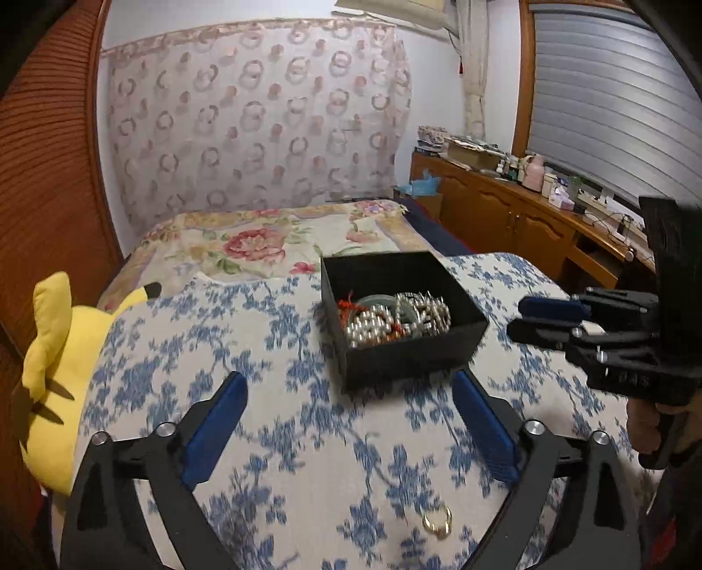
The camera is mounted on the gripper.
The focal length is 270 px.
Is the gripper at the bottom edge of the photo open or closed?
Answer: The gripper is open, with its two jaws held well apart.
How far away does the open black box near (412, 351) sit from the point where this was shot in millimeters? Roughly is fine.
Answer: 205 millimetres
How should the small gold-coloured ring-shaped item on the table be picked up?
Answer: It should be grasped gently by its rim, with the jaws closing slowly so that it is neither bent nor flicked away.
Could you work out the distance between the blue-flowered cloth near (281, 351) and the floral bedspread near (263, 246) in millimeters? Roughly is fine.
Answer: 849 millimetres
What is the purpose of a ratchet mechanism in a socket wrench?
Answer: It allows the handle to turn the fastener in one direction while swinging back freely in the other.
how far away is the blue-flowered cloth near (281, 351) from the camera in this shot
(Unit: millimeters) Roughly is fine.
Answer: 251 millimetres
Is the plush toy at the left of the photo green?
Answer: No, the plush toy is yellow.
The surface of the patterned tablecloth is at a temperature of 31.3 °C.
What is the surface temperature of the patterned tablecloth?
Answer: 31.3 °C
